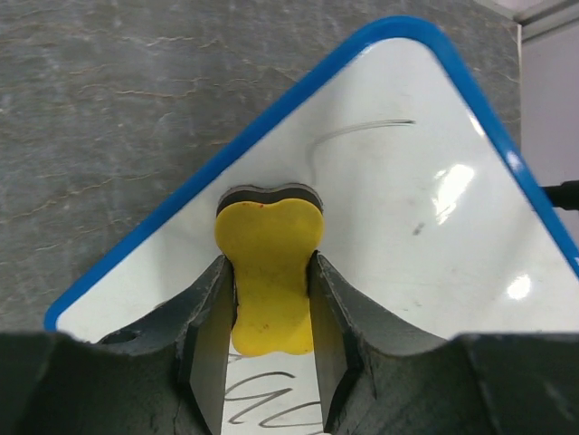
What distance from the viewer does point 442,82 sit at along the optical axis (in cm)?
13.9

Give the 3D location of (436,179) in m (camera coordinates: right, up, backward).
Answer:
(0.056, 0.014, -0.152)

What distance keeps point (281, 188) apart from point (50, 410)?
0.369 ft

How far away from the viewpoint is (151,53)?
0.234 metres

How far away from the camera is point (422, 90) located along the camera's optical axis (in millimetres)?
138

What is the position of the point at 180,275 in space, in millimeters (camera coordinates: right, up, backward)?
(-47, -25, -166)

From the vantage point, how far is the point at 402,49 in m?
0.133

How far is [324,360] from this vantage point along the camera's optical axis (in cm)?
10.0

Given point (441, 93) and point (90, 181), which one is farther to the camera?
point (90, 181)

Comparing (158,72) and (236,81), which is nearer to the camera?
(158,72)

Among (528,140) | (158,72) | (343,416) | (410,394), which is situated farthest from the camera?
(528,140)

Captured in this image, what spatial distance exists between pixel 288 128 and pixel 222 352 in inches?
3.10

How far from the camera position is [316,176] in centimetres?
14.8

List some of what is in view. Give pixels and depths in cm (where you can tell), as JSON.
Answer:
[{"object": "yellow eraser", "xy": [270, 258], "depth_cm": 13.8}, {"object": "board", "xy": [401, 208]}]

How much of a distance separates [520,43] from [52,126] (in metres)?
0.472

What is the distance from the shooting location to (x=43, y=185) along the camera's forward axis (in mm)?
203

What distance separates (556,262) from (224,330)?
0.477 ft

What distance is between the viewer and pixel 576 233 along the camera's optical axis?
427mm
